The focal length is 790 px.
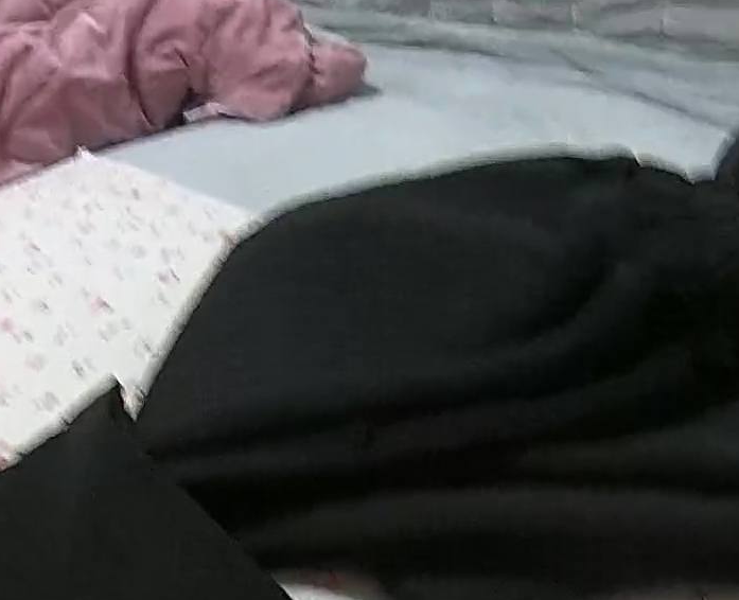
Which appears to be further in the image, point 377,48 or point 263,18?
point 377,48

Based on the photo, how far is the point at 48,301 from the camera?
1.428 ft

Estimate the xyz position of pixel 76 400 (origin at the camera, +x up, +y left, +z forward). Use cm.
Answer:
(-4.0, 12.7, 32.4)

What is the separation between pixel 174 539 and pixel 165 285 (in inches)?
9.49

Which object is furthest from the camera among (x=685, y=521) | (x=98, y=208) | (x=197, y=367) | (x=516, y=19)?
(x=516, y=19)

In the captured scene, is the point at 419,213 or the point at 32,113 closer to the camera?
the point at 419,213

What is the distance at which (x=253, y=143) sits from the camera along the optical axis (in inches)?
27.50

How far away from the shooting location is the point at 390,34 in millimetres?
1121

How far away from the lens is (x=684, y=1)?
74.3 centimetres

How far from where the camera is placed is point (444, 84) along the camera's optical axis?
0.86 meters

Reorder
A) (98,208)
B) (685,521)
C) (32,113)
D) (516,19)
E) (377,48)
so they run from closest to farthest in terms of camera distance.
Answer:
(685,521) < (98,208) < (32,113) < (516,19) < (377,48)

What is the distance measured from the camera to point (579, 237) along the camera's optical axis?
0.796 feet

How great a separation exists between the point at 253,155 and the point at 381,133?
0.12 meters

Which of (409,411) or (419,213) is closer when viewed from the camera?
(409,411)

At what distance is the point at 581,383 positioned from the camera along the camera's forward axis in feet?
0.70

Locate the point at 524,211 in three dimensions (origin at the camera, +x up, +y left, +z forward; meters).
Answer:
(0.032, -0.053, 0.271)

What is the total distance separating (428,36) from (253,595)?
98.3 centimetres

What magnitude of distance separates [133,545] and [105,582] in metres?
0.01

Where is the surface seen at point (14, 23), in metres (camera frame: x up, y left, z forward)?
(0.314, 0.366, 0.746)

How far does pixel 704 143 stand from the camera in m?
0.64

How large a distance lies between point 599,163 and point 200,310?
0.546 ft

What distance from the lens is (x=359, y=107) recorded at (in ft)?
2.61

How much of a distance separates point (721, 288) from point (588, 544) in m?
0.09
